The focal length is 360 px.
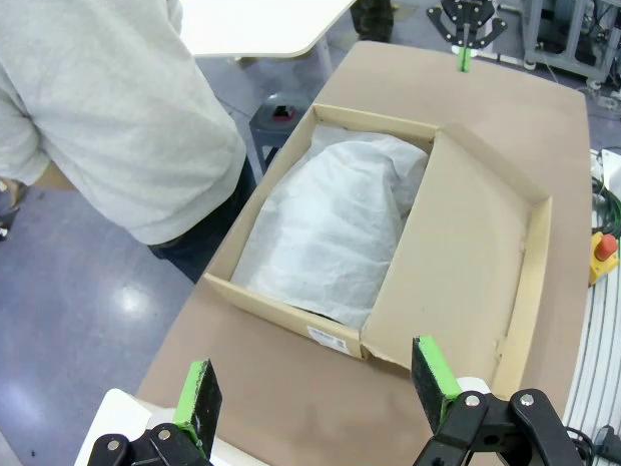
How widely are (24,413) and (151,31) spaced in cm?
222.7

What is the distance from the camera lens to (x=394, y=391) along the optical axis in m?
0.443

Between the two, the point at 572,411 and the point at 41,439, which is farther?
the point at 41,439

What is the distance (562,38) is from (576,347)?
2294 millimetres

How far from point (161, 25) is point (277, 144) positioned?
1031 mm

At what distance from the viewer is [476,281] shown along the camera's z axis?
443 millimetres

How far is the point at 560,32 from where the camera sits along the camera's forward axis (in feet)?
5.705

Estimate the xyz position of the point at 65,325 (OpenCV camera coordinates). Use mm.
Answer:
(-1412, 526, 1720)

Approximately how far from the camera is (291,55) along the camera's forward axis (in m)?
0.873

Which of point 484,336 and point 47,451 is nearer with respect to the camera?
point 484,336

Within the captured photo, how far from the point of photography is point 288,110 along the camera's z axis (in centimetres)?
150.7

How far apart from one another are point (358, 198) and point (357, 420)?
0.299 m

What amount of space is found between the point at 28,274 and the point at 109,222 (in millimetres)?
794

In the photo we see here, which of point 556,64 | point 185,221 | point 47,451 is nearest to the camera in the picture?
point 185,221

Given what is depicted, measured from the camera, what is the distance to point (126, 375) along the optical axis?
1.520 meters

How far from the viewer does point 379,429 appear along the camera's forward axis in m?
0.420

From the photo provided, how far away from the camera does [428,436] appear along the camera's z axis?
40.3cm

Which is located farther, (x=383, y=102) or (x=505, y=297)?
(x=383, y=102)

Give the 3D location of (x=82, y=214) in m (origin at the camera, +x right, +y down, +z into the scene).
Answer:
(-1.536, -0.127, 2.123)

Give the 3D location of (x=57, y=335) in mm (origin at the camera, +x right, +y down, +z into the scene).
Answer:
(-1469, 588, 1697)

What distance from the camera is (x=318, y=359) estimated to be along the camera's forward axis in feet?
1.594

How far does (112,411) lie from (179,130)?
445 millimetres

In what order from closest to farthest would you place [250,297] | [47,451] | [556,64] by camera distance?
[250,297], [47,451], [556,64]
